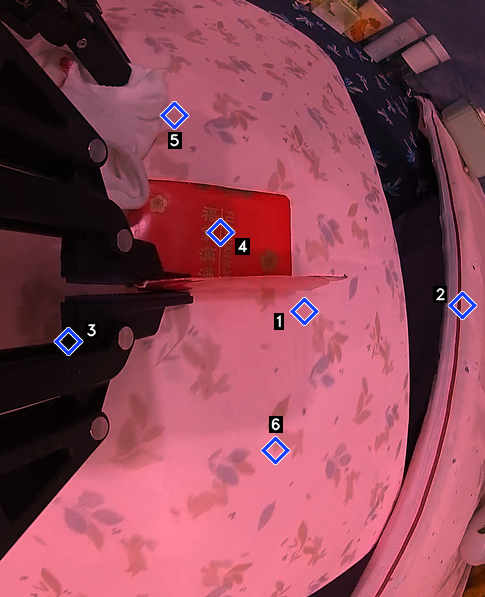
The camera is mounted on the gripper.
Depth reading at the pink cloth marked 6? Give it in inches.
Along the camera's viewing axis, the pink cloth marked 6 is 5.6 inches out.
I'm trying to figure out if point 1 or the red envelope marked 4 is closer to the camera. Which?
Comparing how far point 1 and the red envelope marked 4 are from the camera, the nearer is the red envelope marked 4.
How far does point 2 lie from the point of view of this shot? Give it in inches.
The distance from the camera to point 2 is 10.6 inches.
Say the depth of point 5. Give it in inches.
The camera sees point 5 at a depth of 5.5 inches.
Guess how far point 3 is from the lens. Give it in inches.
Point 3 sits 2.7 inches from the camera.
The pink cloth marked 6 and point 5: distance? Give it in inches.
The estimated distance from point 5 to the pink cloth marked 6 is 7.8 inches.
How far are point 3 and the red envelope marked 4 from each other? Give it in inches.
The vector from point 3 to the red envelope marked 4 has a length of 3.6 inches.
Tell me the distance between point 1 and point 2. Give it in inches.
From point 1 to point 2 it is 9.6 inches.
